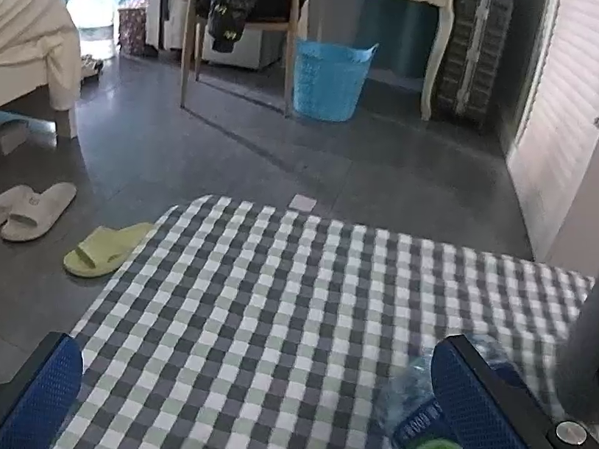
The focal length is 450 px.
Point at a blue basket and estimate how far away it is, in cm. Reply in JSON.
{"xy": [331, 72], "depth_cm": 179.2}
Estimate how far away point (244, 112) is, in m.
1.92
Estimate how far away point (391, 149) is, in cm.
178.4
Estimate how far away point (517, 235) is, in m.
1.35
